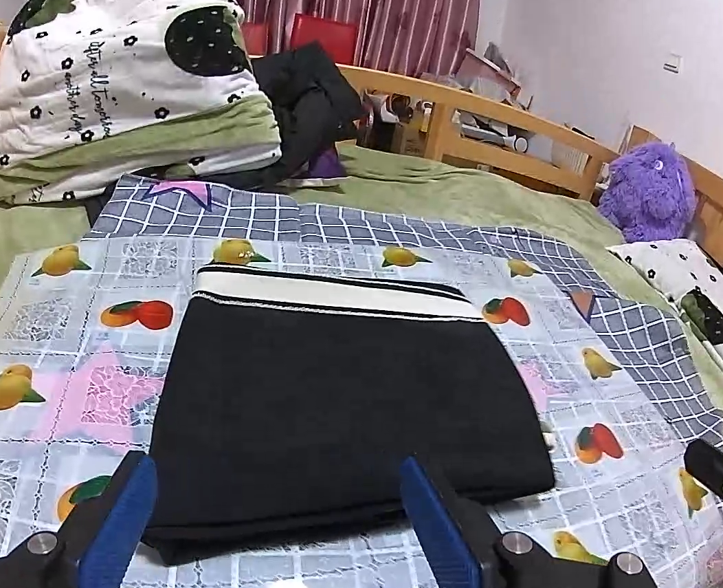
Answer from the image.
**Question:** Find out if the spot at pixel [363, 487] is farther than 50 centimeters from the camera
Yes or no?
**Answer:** no

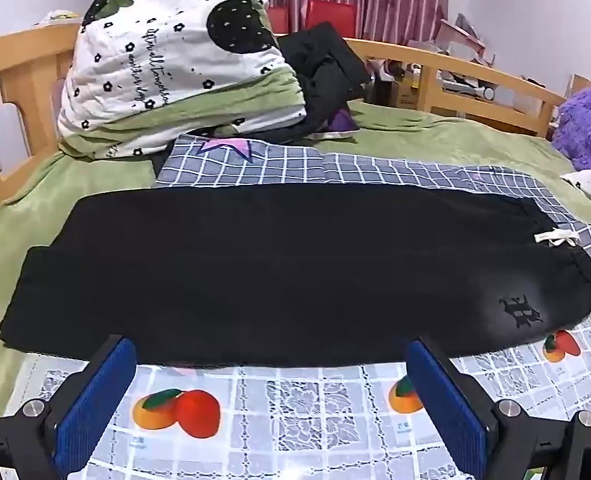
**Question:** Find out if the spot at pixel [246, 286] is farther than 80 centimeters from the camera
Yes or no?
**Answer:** no

